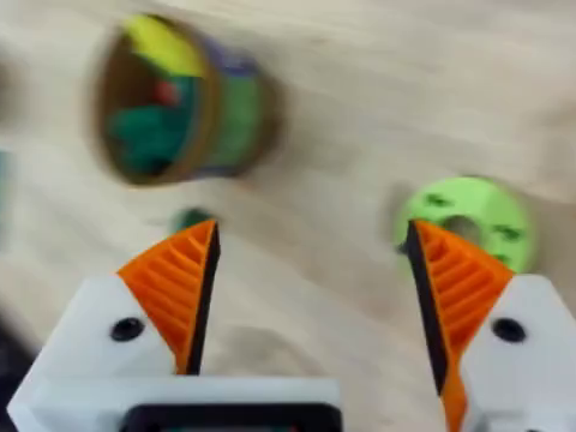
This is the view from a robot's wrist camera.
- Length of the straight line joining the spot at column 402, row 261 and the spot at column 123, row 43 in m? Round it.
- Approximately 0.29 m.
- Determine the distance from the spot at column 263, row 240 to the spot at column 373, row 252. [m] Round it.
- Approximately 0.11 m.
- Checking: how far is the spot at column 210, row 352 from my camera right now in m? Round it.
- Approximately 0.46 m.
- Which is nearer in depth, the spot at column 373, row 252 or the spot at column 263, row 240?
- The spot at column 373, row 252.
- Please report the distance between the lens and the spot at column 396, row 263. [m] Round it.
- Approximately 0.35 m.
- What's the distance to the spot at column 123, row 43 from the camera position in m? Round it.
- Approximately 0.37 m.
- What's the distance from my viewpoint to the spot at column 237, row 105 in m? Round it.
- Approximately 0.34 m.
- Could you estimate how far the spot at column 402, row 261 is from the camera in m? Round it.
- Approximately 0.34 m.
